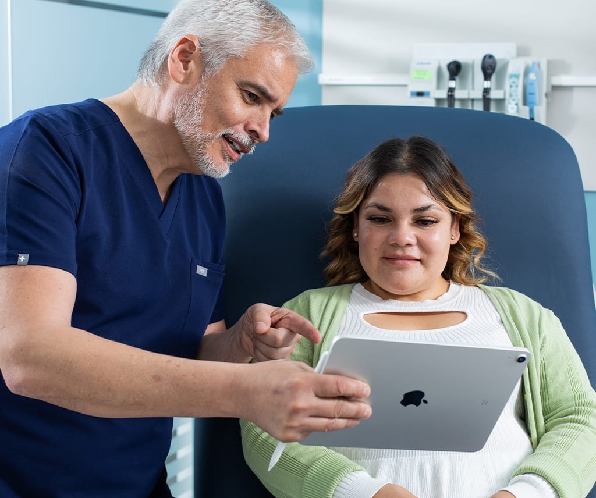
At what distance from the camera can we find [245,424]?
134 centimetres

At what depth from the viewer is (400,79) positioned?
96.4 inches

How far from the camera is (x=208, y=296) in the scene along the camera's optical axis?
136 cm

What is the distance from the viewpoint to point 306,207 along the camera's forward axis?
160 centimetres

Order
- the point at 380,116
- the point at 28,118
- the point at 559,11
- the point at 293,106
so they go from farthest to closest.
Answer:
the point at 293,106
the point at 559,11
the point at 380,116
the point at 28,118

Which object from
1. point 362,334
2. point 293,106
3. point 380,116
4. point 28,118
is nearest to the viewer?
point 28,118

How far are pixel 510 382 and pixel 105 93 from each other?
1484 mm

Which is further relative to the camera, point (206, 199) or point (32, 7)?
point (32, 7)

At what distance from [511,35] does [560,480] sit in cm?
162

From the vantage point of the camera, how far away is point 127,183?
3.95 ft

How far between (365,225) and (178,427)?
899mm

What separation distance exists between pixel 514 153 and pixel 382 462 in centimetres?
76

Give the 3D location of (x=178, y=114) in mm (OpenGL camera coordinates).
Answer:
(-197, 223, -1202)

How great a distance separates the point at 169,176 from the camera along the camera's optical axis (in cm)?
130

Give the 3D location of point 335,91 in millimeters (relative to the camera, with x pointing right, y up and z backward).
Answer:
(132, 556, -2559)

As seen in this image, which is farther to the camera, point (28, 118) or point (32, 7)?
point (32, 7)

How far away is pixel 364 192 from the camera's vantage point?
1447mm

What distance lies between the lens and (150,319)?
1231 mm

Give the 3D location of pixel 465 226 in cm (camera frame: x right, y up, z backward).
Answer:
(34, 5, -149)

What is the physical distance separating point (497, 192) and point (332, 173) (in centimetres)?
36

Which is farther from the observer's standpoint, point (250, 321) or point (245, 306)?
point (245, 306)

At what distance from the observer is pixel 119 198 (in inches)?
46.3

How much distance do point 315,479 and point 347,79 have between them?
1.64 meters
